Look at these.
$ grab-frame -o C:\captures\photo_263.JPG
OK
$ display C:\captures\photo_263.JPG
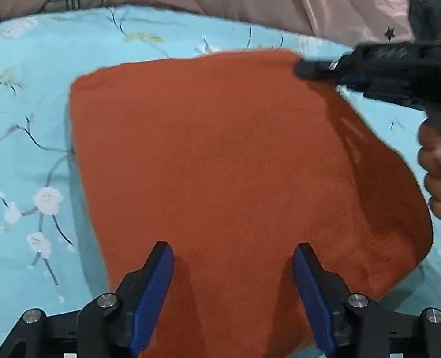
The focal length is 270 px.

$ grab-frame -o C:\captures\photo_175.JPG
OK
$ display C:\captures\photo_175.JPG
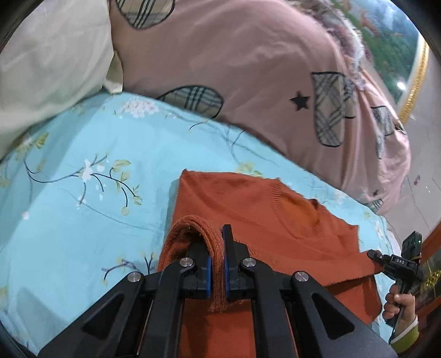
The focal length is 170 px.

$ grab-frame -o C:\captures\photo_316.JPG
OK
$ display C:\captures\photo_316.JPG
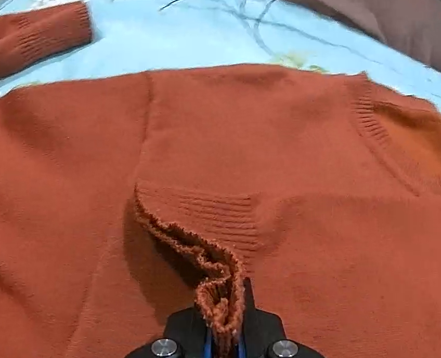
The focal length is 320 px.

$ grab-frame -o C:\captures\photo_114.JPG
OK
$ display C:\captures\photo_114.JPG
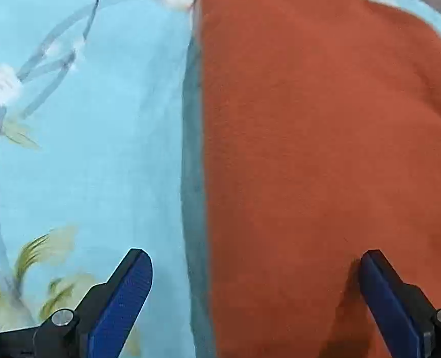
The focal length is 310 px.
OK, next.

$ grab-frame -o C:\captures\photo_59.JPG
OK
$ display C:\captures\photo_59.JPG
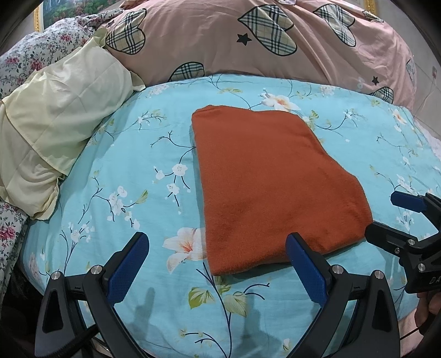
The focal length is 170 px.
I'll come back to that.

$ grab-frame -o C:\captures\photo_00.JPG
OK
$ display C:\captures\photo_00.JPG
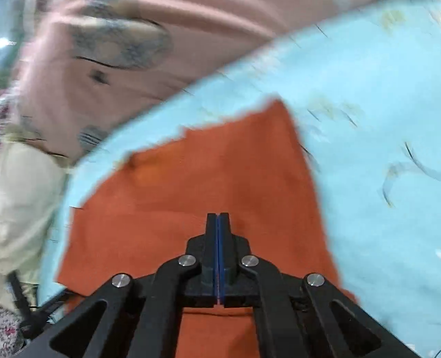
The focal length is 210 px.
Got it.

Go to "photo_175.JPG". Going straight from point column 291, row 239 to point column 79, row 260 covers 11.4 inches.
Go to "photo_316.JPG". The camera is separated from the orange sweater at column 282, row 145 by 7.8 inches.
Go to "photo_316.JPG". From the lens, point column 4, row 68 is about 7.2 inches away.
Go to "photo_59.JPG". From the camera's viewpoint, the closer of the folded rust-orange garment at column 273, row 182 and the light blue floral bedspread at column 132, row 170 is the folded rust-orange garment.
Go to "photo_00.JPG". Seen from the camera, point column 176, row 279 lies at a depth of 2.7 inches.
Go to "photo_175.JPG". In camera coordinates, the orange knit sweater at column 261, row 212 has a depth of 10.2 inches.
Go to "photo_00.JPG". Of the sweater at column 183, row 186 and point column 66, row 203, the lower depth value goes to the sweater at column 183, row 186.
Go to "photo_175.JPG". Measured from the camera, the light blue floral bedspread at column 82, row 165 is 6.6 inches away.
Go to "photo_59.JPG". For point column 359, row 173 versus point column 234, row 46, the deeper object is point column 234, row 46.
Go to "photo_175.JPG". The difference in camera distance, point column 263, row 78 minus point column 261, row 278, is 8.4 inches.
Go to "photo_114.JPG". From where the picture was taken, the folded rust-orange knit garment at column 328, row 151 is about 5.5 inches away.
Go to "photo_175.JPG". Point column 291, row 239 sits 9.8 inches from the camera.
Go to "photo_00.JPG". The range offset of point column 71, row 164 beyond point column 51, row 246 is 5.1 inches.
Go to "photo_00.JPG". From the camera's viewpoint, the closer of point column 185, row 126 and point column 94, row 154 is point column 185, row 126.
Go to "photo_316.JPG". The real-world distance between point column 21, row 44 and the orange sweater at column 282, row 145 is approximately 7.7 inches.
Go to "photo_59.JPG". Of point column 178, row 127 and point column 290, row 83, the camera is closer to point column 178, row 127.
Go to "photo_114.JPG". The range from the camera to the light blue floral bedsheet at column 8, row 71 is 4.8 inches.
